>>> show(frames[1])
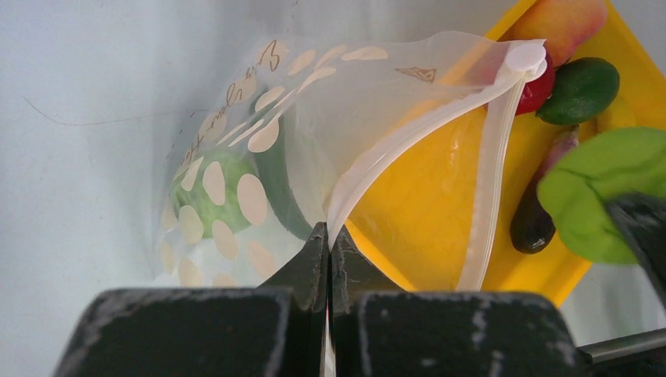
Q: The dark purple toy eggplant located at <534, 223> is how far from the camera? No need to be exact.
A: 36 cm
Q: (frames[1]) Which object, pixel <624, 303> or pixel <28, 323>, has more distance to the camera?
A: pixel <624, 303>
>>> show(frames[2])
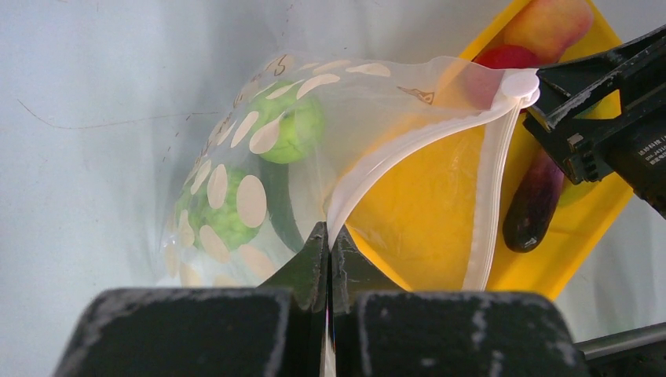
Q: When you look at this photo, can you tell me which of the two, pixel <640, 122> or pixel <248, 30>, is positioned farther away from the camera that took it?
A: pixel <248, 30>
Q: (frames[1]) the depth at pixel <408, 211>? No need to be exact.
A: 36 cm
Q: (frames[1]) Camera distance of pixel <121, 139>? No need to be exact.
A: 31 cm
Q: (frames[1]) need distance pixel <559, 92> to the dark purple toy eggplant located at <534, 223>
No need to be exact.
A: 14 cm
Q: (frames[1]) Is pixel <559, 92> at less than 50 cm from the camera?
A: yes
